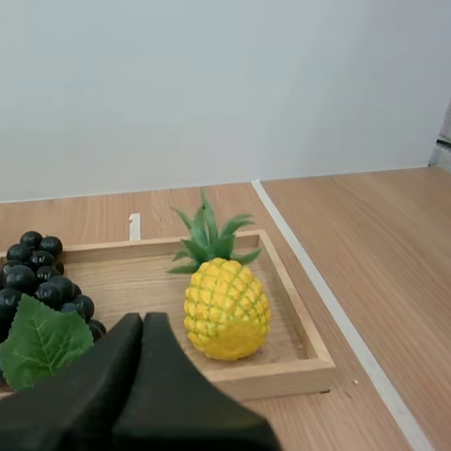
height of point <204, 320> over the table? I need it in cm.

5.3 cm

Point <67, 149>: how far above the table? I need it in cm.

6.6 cm

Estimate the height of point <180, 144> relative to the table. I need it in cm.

6.1 cm

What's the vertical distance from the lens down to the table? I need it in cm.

22.6 cm

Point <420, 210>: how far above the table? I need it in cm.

0.0 cm

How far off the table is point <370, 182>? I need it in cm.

0.0 cm

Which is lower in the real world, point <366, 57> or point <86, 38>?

point <366, 57>

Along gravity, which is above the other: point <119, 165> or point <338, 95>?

point <338, 95>

